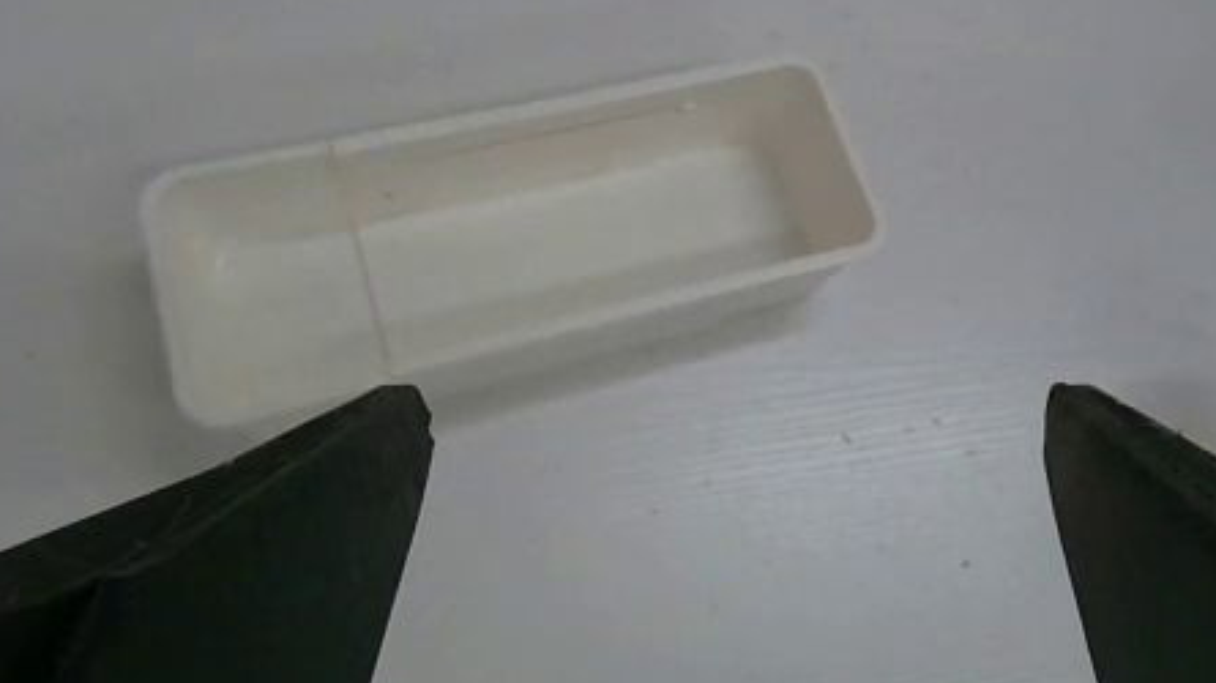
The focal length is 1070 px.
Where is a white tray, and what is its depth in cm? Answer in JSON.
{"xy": [485, 247], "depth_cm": 45.8}
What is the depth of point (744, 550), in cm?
43.7
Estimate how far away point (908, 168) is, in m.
0.527
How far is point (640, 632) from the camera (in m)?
0.416
